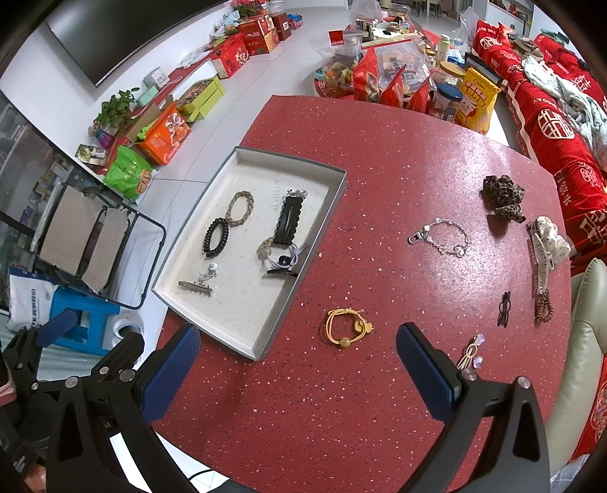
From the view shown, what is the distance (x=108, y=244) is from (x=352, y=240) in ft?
3.629

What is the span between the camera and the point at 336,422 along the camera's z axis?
250 mm

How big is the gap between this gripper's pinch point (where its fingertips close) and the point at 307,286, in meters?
0.187

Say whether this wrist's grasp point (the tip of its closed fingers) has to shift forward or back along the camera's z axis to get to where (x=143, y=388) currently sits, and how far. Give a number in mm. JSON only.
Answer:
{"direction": "back", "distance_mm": 70}

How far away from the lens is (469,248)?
288mm

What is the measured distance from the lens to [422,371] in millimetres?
79

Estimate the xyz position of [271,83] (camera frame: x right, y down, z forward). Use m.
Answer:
(-0.198, -1.313, 1.384)

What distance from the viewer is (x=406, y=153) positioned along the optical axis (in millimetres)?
357

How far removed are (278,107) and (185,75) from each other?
156.1 cm

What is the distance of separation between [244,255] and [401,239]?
23.2cm

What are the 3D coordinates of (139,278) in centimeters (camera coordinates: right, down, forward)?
(-85.4, 10.5, 105.1)

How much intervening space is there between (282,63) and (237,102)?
66.9cm

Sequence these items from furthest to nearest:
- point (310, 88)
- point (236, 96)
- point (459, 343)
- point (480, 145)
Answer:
point (236, 96)
point (310, 88)
point (480, 145)
point (459, 343)

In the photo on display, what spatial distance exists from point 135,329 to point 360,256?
1159 mm

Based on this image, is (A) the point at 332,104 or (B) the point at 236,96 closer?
(A) the point at 332,104

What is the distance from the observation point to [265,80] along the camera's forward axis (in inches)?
55.86

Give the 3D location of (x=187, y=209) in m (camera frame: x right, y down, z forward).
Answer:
(-0.576, -0.260, 1.116)

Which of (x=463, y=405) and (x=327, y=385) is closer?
(x=463, y=405)

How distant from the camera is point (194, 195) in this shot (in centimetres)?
113.8

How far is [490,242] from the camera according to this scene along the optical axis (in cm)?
28.2

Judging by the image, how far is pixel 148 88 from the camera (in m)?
1.137

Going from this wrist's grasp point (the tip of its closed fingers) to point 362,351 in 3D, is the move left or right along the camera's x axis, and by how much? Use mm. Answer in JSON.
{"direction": "right", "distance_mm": 83}

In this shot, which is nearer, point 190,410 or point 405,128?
point 190,410

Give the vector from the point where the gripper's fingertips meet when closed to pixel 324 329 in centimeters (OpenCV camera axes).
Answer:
(3.5, 5.5, 16.4)

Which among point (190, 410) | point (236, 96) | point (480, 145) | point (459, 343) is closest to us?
point (459, 343)

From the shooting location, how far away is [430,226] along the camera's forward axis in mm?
310

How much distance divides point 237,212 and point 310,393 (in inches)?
11.53
